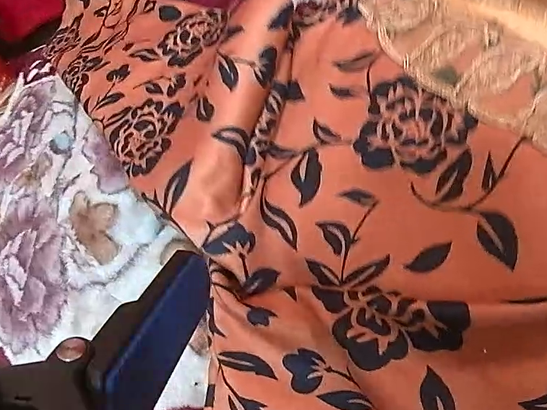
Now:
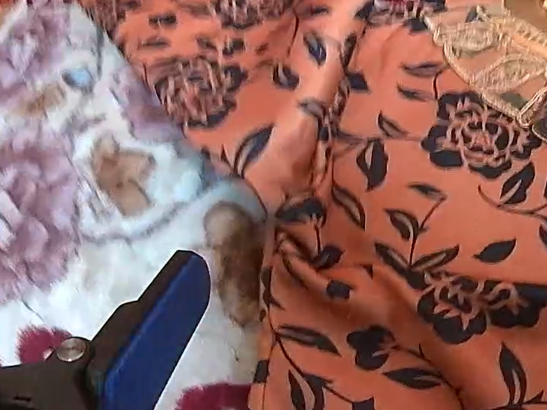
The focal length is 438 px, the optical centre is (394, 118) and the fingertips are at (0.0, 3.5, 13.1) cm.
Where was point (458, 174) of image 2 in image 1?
[390, 174]
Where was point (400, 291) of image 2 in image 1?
[319, 314]
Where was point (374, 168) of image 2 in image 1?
[308, 180]
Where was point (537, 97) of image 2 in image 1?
[474, 68]
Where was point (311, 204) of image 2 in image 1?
[236, 232]
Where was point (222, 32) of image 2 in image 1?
[168, 70]
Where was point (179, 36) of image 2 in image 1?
[131, 85]
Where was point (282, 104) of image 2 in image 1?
[201, 138]
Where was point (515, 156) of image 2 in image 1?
[450, 144]
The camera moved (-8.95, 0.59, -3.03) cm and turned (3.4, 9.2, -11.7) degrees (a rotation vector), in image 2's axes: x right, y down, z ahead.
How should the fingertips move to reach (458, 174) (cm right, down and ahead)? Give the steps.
In image 1: (390, 174)
Lens distortion: small
Corrected for the turn = (390, 174) rotated by (-3.4, -9.2, 11.7) degrees = (305, 192)
Parallax in x = 305 − 458 = -153 px
Pixels from centre = 305 − 394 = -89 px
Depth = (focal length × move right − pixels from centre × move ahead) ÷ parallax = (438 × (-8.95) − (-89) × (-3.03)) ÷ (-153) = (-3920.1 − 269.67) ÷ (-153) = -4189.77 ÷ (-153) = 27.4 cm
Right of the camera = (x − centre x) × depth ÷ focal length = (458 − 394) × 27.4 ÷ 438 = 4.0 cm
Down from the camera = (y − centre y) × depth ÷ focal length = (174 − 118) × 27.4 ÷ 438 = 3.5 cm
Offset = (right, down, depth) − fingertips = (4.0, 3.5, 27.4) − (0.0, 3.5, 13.1) = (4.0, 0.0, 14.3) cm
If I closed now, would that point be between the fingertips? no
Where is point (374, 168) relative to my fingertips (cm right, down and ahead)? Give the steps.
In image 1: (308, 180)
Lens distortion: small
Corrected for the turn = (308, 180) rotated by (-3.4, -9.2, 11.7) degrees = (217, 183)
Parallax in x = 217 − 374 = -157 px
Pixels from centre = 217 − 394 = -177 px
Depth = (focal length × move right − pixels from centre × move ahead) ÷ parallax = (438 × (-8.95) − (-177) × (-3.03)) ÷ (-157) = (-3920.1 − 536.31) ÷ (-157) = -4456.41 ÷ (-157) = 28.4 cm
Right of the camera = (x − centre x) × depth ÷ focal length = (374 − 394) × 28.4 ÷ 438 = -1.3 cm
Down from the camera = (y − centre y) × depth ÷ focal length = (168 − 118) × 28.4 ÷ 438 = 3.2 cm
Offset = (right, down, depth) − fingertips = (-1.3, 3.2, 28.4) − (0.0, 3.5, 13.1) = (-1.3, -0.3, 15.3) cm
If I closed now, would that point be between the fingertips? no
